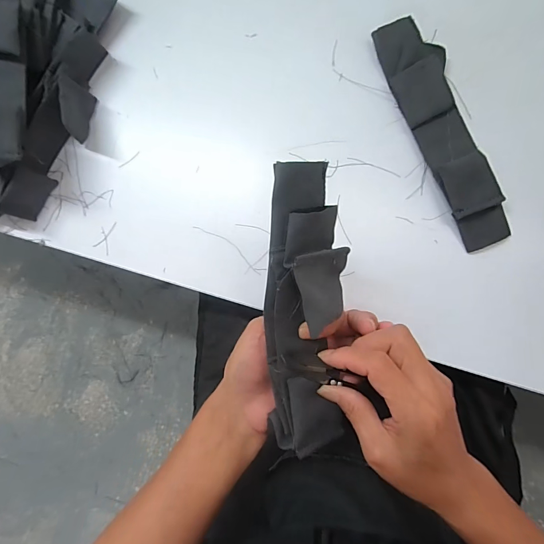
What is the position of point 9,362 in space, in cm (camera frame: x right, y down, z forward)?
(-94.7, 32.5, 127.3)

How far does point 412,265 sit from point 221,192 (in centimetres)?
20.7

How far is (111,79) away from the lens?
381 millimetres

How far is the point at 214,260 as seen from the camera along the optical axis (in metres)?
0.37

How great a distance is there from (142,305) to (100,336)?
0.19 m

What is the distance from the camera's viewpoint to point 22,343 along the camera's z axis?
1265 mm

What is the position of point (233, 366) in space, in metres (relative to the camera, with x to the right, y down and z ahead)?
(-0.027, 0.067, 0.251)

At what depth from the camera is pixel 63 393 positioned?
48.79 inches

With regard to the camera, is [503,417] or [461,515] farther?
[503,417]

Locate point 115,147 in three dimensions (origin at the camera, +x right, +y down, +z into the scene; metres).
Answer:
(-0.168, -0.134, 0.380)

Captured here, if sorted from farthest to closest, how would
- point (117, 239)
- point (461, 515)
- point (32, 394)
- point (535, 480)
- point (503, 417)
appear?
point (32, 394) > point (535, 480) > point (503, 417) > point (117, 239) > point (461, 515)

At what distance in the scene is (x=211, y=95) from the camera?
1.226 ft

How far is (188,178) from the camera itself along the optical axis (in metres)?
0.37

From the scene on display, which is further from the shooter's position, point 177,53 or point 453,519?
point 177,53

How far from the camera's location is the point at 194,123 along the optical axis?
374mm

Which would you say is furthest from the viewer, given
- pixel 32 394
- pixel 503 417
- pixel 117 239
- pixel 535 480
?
pixel 32 394

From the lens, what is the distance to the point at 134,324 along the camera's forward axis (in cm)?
119.7

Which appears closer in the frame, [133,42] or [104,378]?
[133,42]

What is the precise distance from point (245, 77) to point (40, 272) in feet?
3.84

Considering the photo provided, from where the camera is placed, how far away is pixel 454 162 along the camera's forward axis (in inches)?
12.72

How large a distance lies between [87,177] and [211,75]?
0.562 feet

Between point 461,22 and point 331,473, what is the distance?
18.17 inches

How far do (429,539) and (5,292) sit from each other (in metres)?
1.48
